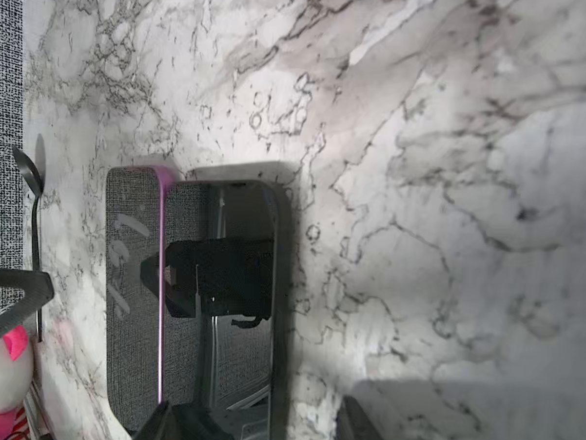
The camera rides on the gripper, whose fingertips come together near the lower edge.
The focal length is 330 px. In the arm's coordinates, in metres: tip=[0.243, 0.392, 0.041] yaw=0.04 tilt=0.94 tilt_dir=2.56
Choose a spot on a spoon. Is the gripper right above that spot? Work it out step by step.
Spoon: at (28, 169)
Where the gripper would land: (288, 400)
Offset right in the image: about -0.339 m
Offset up in the image: about 0.123 m
Image right, in the arm's axes = (cos(yaw), sin(yaw)) = (cos(0.04), sin(0.04)) = (0.999, 0.040)
Image up, in the arm's axes = (-sin(yaw), cos(yaw)) = (-0.040, 0.999)
Move = offset right * image right + offset up * image up = -0.339 * (0.999, 0.040) + 0.123 * (-0.040, 0.999) = (-0.344, 0.109) m
New position = tip + move = (0.243, 0.392) + (-0.344, 0.109) = (-0.101, 0.501) m
Length of the move = sqrt((-0.344)^2 + 0.109^2) = 0.361 m
Lined up (within 0.02 m)? 0.361 >= 0.02, so no
